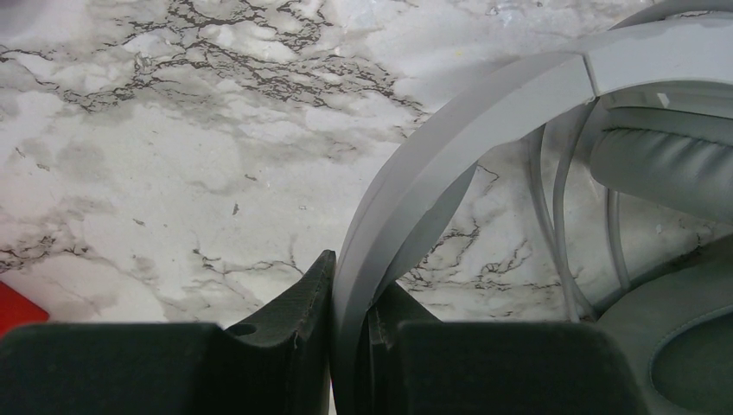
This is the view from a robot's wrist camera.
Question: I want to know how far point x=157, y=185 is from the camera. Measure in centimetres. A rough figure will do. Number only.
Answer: 19

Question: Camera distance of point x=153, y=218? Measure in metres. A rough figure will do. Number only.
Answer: 0.20

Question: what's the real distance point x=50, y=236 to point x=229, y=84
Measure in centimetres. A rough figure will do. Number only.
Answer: 14

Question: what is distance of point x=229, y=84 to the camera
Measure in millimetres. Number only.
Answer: 167

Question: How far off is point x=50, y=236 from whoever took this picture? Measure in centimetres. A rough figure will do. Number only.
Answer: 21

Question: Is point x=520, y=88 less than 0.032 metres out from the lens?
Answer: nope

